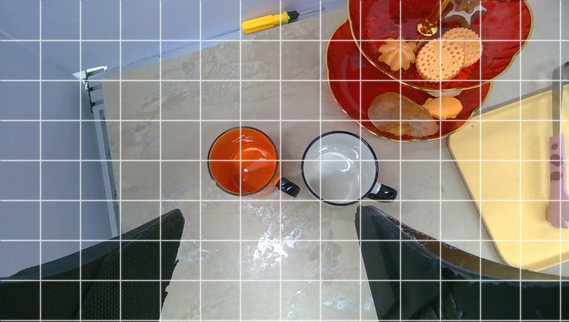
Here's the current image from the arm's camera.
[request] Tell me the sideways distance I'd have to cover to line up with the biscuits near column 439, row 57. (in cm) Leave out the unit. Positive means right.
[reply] 17.3
